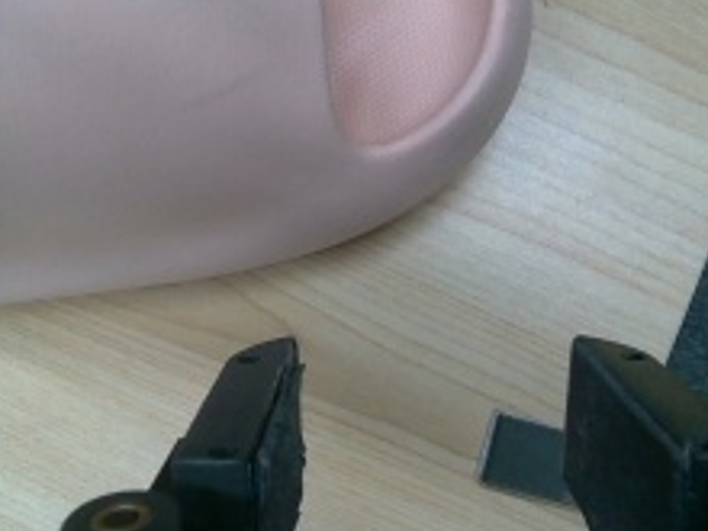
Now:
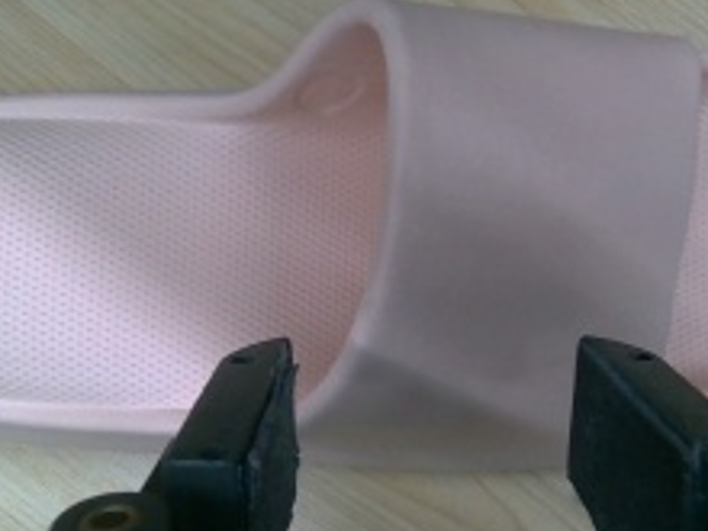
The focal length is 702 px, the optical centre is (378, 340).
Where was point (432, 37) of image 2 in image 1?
out of view
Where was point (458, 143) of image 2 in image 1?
out of view
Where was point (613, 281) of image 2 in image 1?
[241, 14]
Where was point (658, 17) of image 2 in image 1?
out of view
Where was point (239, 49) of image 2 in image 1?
out of view
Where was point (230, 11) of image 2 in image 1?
out of view
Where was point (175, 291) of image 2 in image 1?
out of view
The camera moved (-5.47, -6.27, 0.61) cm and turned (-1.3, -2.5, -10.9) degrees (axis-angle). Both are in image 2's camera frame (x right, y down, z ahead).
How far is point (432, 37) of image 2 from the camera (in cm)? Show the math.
Match in image 1: out of view, so can't triangulate
Depth ≈ 11.9 cm
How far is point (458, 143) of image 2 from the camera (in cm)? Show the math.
Match in image 1: out of view, so can't triangulate
Depth ≈ 11.8 cm
